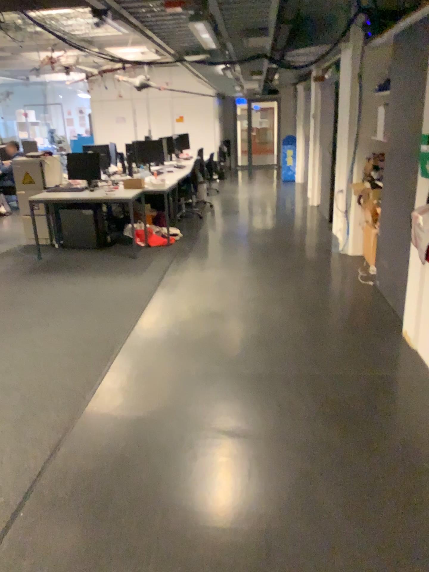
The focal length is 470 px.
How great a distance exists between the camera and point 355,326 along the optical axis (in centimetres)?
349

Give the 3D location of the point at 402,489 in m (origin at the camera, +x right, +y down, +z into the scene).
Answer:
(0.78, 0.87, 1.96)

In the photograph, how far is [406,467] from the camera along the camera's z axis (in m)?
2.08

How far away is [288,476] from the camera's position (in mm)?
2051

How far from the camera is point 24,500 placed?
77.8 inches

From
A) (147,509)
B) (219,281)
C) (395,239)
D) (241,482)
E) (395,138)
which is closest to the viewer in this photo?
(147,509)

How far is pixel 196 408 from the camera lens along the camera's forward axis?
2.58 m

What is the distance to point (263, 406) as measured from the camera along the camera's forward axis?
8.41ft

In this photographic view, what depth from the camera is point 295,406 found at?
8.36ft

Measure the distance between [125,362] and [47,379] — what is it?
492mm

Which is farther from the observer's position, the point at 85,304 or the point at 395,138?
the point at 85,304

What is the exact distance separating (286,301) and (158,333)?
1.15m

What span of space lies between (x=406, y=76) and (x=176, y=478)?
9.61 ft

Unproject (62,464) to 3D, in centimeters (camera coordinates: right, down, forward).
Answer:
(-69, 85, 217)

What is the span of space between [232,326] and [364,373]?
108 cm

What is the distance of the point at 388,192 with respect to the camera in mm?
3586

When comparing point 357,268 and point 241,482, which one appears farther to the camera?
point 357,268

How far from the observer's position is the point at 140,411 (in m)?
2.57

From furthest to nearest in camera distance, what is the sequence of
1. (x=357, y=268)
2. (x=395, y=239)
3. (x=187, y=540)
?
(x=357, y=268) > (x=395, y=239) > (x=187, y=540)

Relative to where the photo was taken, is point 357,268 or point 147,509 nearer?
point 147,509

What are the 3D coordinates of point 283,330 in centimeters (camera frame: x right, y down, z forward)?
(51, 37, 346)

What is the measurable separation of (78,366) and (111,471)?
106 centimetres

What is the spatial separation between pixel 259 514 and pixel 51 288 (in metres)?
3.30
